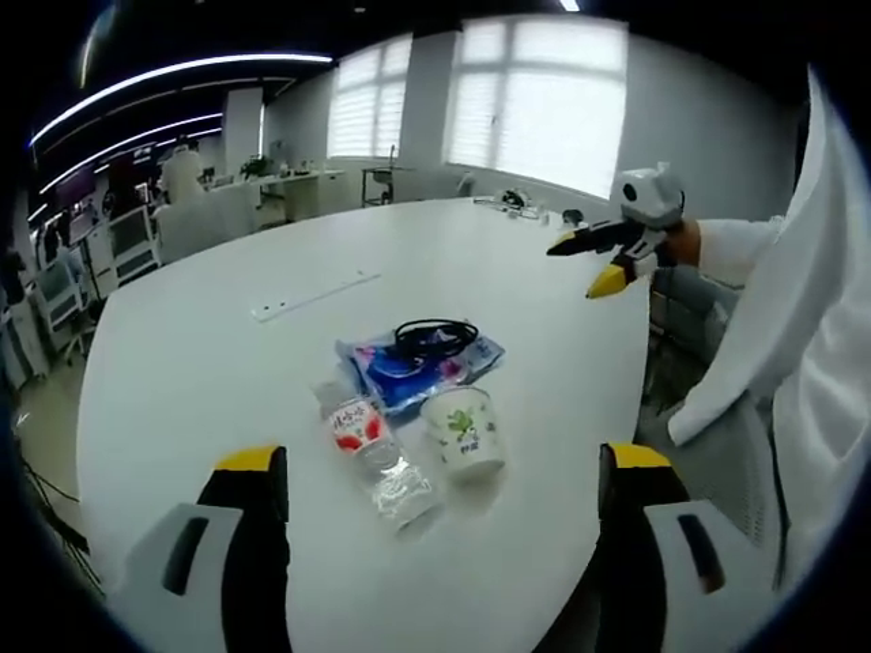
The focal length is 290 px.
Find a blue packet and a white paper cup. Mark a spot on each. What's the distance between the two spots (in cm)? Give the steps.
Blue packet: pixel (398, 381), depth ≈ 33.0 cm
White paper cup: pixel (457, 414), depth ≈ 26.1 cm
Gap in the image plane ≈ 6.9 cm
Depth gap = 33.0 - 26.1 = 6.9 cm
Straight-line distance = √(gap in the image plane² + depth gap²) = √(6.9² + 6.9²) = 9.8 cm
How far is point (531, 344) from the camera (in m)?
0.466
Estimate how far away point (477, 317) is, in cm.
51.9
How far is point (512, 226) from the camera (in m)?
1.194
